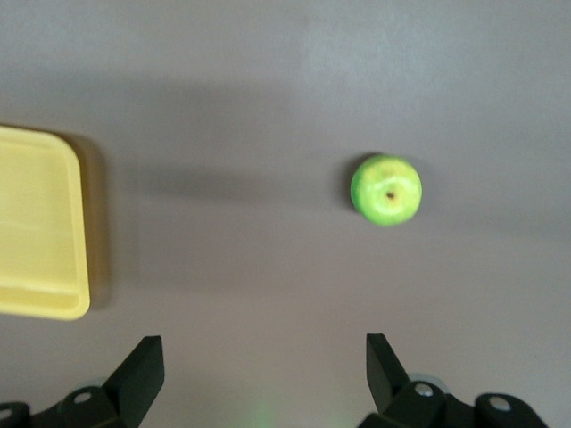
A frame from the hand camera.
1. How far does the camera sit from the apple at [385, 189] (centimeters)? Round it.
Its depth is about 38 centimeters.
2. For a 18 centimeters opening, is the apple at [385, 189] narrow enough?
yep
